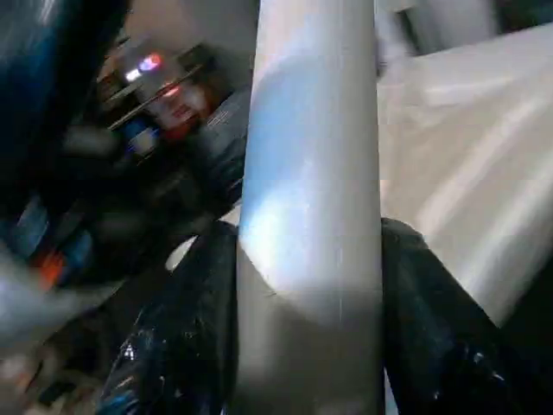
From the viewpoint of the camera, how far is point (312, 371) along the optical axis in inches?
2.87

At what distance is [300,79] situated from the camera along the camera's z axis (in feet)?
0.307

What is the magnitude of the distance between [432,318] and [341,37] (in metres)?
0.079

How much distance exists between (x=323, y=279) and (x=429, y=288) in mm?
22

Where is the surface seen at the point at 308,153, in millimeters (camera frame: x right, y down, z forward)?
(8, -14, 86)

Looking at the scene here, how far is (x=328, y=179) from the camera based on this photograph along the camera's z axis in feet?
0.274

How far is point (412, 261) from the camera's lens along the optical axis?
0.078 m

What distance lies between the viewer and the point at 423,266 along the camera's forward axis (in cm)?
7.7

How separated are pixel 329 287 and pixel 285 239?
0.049ft

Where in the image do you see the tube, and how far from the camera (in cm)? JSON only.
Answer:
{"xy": [311, 173], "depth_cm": 8.4}

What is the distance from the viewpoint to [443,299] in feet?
0.225

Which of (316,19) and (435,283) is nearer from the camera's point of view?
(435,283)

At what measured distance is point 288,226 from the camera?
3.20 inches

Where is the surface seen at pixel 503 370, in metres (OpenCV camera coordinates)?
(0.038, 0.027, 0.056)

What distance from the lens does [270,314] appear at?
77 millimetres

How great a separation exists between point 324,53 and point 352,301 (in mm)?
68
